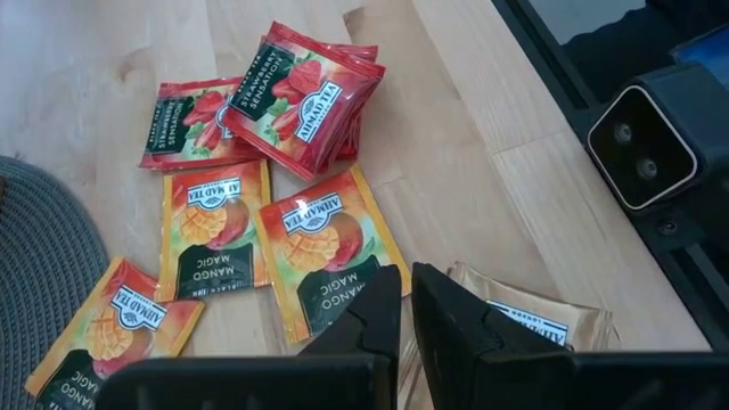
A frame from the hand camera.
The red tea sachet at (190, 142), when compared with the orange-yellow tea sachet at (327, 243) in the photo, sits on the left.
If the robot picked up the red tea sachet at (190, 142), it would carry it to the red foil strawberry sachet at (304, 90) by moving it to the right in the frame.
In image terms, the vertical direction the red tea sachet at (190, 142) must move to reach the orange-yellow tea sachet at (327, 243) is down.
The answer for where the orange-yellow tea sachet at (327, 243) is vertically in the image relative to the red foil strawberry sachet at (304, 90) is down.
